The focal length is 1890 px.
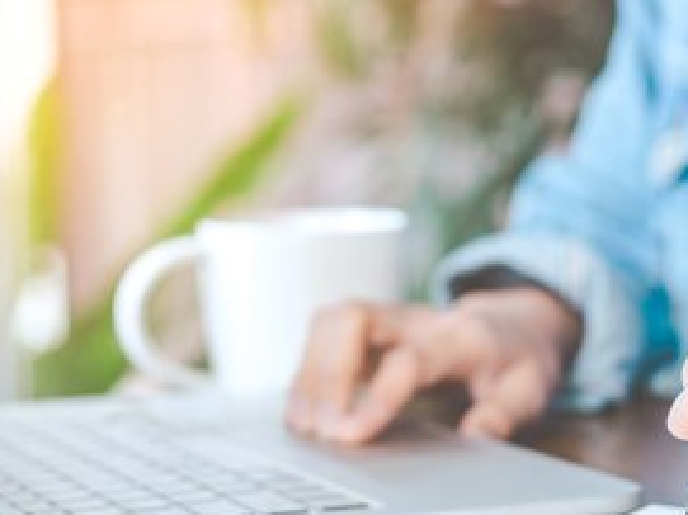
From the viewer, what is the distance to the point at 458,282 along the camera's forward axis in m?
1.28

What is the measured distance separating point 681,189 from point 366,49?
1.39m

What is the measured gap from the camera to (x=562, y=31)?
9.31ft

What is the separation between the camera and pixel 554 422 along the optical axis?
115cm

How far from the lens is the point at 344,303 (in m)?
1.07

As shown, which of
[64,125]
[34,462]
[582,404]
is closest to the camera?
[34,462]

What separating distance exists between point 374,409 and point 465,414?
10cm

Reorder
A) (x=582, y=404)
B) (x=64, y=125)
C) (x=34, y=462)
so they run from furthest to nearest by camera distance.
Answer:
1. (x=64, y=125)
2. (x=582, y=404)
3. (x=34, y=462)

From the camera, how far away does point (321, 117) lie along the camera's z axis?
268 centimetres

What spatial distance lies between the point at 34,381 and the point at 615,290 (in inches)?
53.5

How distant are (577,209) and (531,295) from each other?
177mm

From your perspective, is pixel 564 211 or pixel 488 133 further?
pixel 488 133

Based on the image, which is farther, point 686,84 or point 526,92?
point 526,92

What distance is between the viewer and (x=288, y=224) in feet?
4.21

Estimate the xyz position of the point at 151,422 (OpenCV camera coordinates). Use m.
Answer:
(-0.11, 0.09, 1.07)

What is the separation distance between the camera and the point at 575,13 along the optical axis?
2.84m

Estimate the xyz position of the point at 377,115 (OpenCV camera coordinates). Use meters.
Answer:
(0.05, -0.20, 2.71)

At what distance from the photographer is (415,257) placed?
8.92 ft

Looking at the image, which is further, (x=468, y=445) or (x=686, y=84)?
(x=686, y=84)

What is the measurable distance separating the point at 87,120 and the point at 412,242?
509 mm

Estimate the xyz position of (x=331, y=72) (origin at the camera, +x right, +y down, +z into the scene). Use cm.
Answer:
(-2, -26, 267)

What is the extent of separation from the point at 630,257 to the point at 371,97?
1.36 m

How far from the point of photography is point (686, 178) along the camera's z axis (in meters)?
1.34
